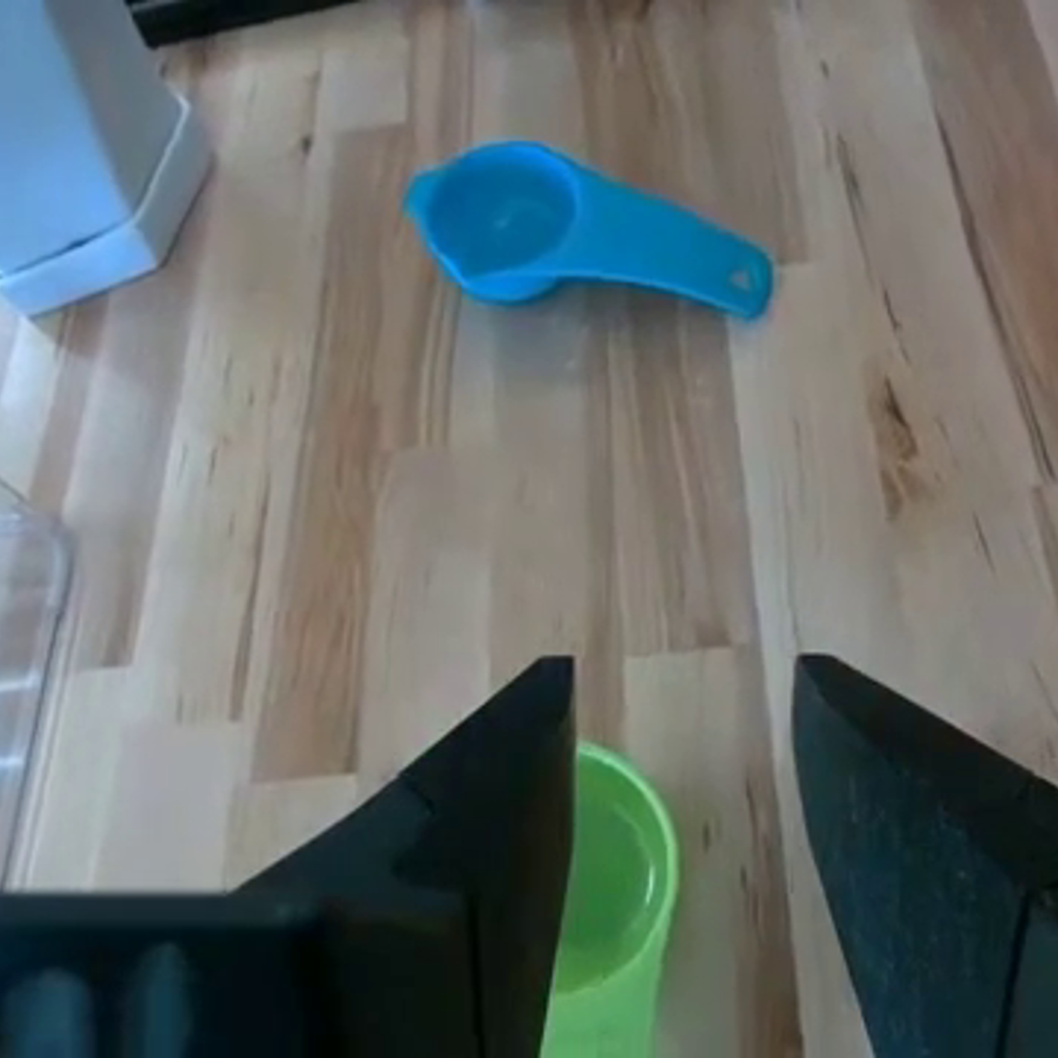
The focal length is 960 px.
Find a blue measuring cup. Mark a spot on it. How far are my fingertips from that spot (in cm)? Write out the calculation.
Where the fingertips would meet: at (697, 702), depth ≈ 11.0 cm
Blue measuring cup: at (527, 221), depth ≈ 36.0 cm
Ahead = object depth − fingertip depth = 36.0 − 11.0 = 25.0 cm
Right of the fingertips ≈ -4.1 cm
Down from the fingertips ≈ -13.8 cm
Total distance = √(ahead² + right² + down²) = √(25.0² + (-4.1)² + (-13.8)²) = 28.8 cm
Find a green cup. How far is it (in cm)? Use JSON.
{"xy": [624, 850], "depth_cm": 27.7}
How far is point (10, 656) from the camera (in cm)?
35.3
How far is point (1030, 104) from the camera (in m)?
0.361
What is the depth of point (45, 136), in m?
0.358
